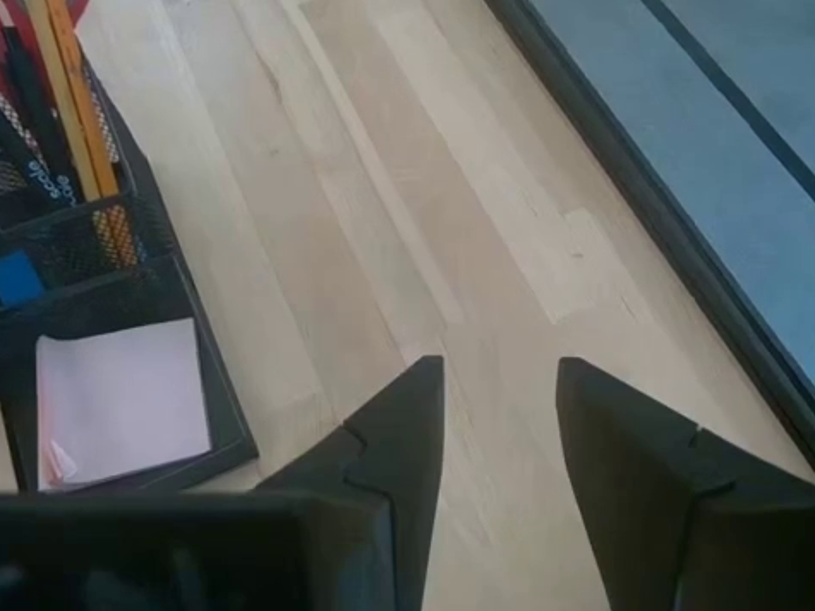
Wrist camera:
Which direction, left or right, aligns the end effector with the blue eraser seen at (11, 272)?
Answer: left
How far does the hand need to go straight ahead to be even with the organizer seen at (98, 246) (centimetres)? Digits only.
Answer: 15
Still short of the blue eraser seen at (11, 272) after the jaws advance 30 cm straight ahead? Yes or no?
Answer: No.
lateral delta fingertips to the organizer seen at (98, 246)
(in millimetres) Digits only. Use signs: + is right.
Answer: -172
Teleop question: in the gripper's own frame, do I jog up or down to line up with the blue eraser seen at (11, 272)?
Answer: down
